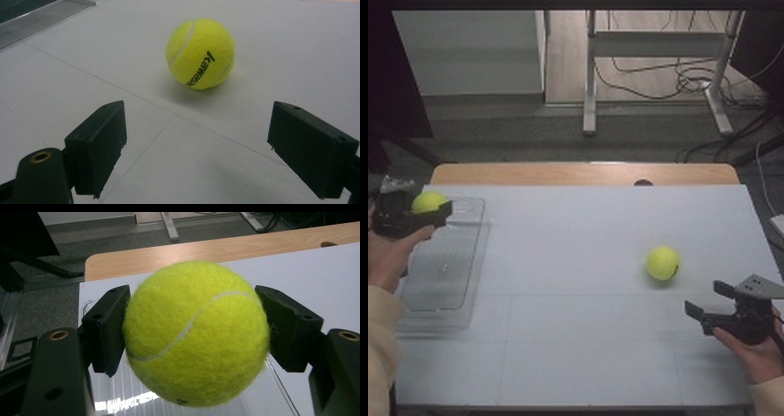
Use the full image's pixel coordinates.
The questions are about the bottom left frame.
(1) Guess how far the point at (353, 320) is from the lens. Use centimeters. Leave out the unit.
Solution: 28.6
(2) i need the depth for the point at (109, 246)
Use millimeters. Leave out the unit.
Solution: 1451
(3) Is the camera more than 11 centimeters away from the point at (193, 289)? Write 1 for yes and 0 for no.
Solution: 0
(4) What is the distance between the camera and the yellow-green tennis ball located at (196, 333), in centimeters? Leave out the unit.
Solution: 6.9
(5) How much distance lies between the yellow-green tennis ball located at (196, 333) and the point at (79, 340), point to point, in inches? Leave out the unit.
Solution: 1.8
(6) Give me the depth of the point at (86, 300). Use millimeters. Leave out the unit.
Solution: 283
